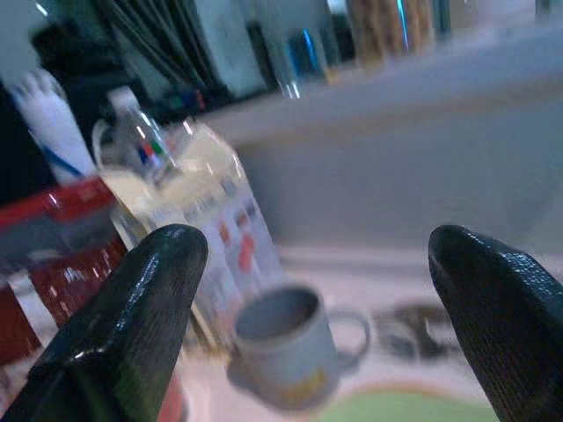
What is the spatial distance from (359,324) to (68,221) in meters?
0.348

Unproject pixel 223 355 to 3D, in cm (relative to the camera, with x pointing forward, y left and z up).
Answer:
(40.0, 7.0, -16.4)

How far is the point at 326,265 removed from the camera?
1.528 feet

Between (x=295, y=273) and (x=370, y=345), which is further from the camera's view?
(x=295, y=273)

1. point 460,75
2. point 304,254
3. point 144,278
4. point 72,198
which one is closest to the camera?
point 144,278

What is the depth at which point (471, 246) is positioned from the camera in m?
0.082

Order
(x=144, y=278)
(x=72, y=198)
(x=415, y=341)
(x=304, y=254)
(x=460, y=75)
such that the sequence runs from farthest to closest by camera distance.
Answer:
(x=304, y=254)
(x=72, y=198)
(x=415, y=341)
(x=460, y=75)
(x=144, y=278)

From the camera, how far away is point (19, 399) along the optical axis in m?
0.051

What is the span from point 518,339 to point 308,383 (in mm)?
258

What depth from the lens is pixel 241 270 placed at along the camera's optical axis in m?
0.410

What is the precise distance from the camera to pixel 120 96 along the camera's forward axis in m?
0.417

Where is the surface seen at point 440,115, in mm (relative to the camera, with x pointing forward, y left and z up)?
(315, -139, 85)

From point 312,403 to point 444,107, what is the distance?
27.7 cm

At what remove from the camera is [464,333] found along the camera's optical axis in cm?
8.4

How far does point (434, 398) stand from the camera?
0.900 feet

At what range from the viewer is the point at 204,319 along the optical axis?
0.374 metres

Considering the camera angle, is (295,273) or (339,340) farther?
(295,273)

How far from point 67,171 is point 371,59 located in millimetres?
437

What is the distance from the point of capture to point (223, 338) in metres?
0.386

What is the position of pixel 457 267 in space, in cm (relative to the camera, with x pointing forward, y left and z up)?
(8.5, -4.2, -1.4)

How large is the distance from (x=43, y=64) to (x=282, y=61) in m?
0.602

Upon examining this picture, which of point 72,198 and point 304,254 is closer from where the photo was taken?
point 72,198

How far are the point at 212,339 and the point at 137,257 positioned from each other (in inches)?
13.41
